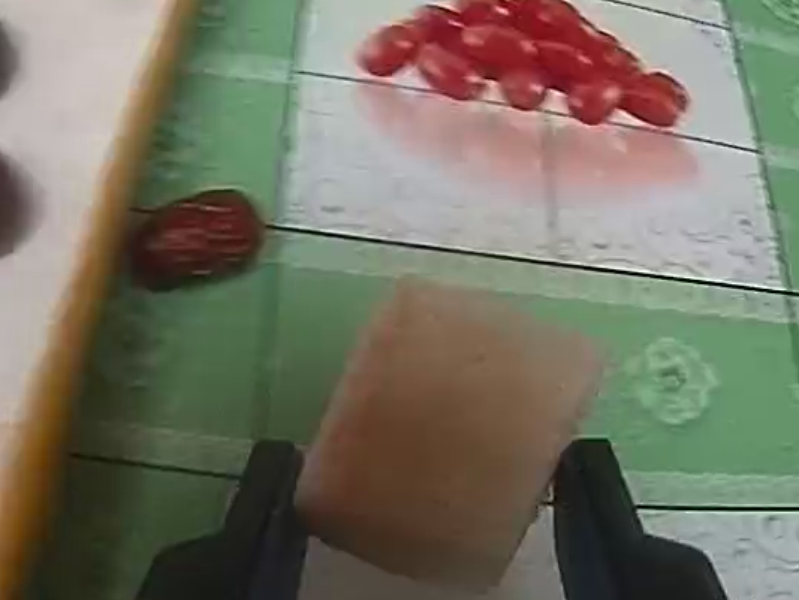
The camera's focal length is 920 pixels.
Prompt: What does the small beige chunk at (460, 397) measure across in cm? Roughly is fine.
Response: 3 cm

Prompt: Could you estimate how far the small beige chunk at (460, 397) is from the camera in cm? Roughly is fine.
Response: 10 cm

